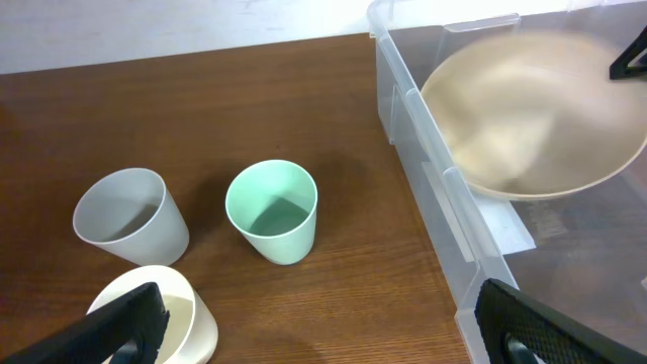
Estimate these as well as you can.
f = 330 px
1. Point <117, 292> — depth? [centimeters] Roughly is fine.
23
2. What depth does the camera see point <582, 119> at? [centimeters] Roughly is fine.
34
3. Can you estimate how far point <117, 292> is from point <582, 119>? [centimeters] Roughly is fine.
46
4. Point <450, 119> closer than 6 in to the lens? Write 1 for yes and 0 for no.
0
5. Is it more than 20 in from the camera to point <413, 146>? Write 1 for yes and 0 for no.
0
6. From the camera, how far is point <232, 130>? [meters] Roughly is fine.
0.44
